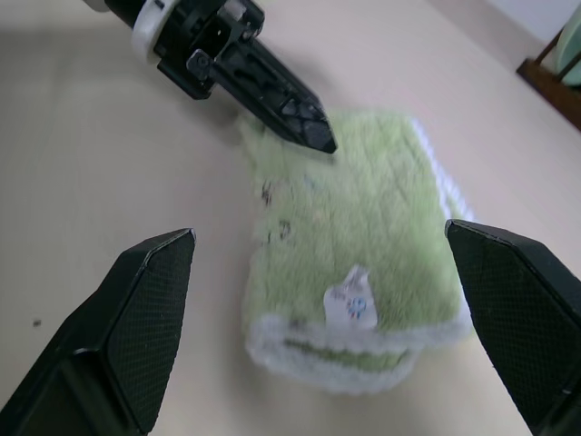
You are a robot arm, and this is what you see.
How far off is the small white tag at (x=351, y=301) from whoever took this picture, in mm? That's 158 millimeters.
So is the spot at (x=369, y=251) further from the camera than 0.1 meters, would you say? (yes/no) Yes
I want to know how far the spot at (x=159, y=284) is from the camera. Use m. The spot at (x=159, y=284) sits about 0.077 meters away.
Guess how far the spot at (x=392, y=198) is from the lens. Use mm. Depth: 197 millimeters.
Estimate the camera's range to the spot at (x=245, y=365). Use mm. The spot at (x=245, y=365) sits about 150 millimeters away.
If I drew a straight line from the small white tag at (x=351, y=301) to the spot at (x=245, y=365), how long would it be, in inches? The distance is about 2.1 inches.
